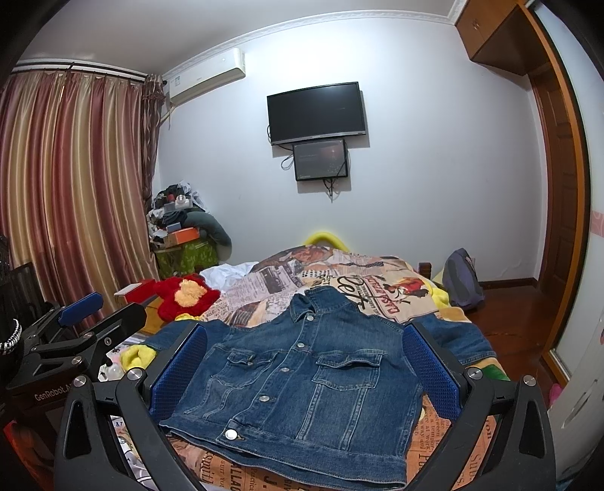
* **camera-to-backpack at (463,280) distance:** 141 centimeters
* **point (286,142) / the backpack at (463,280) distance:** 169 centimeters
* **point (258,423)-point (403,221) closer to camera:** Point (258,423)
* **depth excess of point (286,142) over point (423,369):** 156 centimeters
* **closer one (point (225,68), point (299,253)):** Point (299,253)
